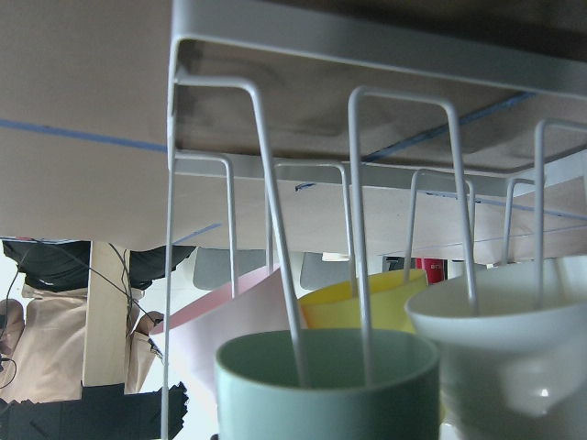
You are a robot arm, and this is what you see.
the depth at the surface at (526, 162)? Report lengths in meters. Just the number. 0.268
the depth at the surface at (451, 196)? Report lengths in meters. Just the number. 0.356
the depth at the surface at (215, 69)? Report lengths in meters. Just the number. 0.153
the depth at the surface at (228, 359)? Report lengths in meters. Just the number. 0.149
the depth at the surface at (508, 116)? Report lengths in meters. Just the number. 0.197
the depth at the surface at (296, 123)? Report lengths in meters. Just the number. 0.203
